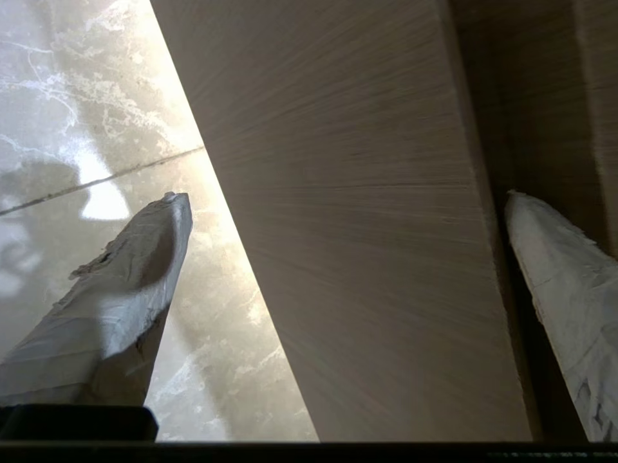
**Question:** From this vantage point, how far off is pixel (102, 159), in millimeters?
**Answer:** 463

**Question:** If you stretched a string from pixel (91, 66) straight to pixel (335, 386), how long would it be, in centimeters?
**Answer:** 42.1

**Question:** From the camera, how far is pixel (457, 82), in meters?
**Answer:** 0.112

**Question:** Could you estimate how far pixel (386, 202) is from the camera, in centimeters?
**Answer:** 14.7

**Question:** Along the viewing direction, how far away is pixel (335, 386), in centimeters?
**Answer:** 26.0

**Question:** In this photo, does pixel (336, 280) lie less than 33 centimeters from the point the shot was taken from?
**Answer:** yes

